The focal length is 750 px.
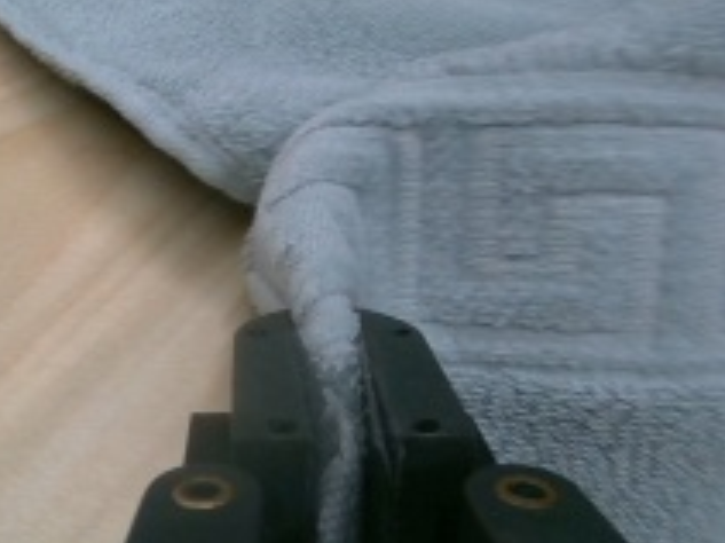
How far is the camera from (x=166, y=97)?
0.148 metres

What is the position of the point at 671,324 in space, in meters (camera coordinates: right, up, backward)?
(0.052, -0.009, -0.135)

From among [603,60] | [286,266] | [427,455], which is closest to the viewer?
[427,455]

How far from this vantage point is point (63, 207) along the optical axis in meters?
0.146

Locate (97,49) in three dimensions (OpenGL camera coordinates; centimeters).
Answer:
(-5.8, 4.9, -16.2)

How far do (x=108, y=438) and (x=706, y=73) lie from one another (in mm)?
123

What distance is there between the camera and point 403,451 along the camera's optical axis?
0.249 feet

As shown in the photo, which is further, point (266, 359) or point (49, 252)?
point (49, 252)

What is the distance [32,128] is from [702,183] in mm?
130

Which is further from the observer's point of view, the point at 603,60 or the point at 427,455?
the point at 603,60

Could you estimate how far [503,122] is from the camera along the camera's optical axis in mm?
133

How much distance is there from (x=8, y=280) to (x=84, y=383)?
0.026 metres

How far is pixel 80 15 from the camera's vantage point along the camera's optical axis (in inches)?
6.59

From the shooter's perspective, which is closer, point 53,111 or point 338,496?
point 338,496

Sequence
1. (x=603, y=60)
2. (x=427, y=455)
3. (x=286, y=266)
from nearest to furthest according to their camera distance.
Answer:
(x=427, y=455) < (x=286, y=266) < (x=603, y=60)

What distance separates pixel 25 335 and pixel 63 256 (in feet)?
0.062

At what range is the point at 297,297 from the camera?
10.8 cm

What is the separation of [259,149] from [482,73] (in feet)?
0.141

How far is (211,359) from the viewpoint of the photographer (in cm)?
13.9

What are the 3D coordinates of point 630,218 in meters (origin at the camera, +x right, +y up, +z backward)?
(0.044, 0.009, -0.135)

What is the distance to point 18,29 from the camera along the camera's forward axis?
0.159m

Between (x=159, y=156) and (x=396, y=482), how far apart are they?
110mm

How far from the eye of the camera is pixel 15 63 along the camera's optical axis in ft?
0.536
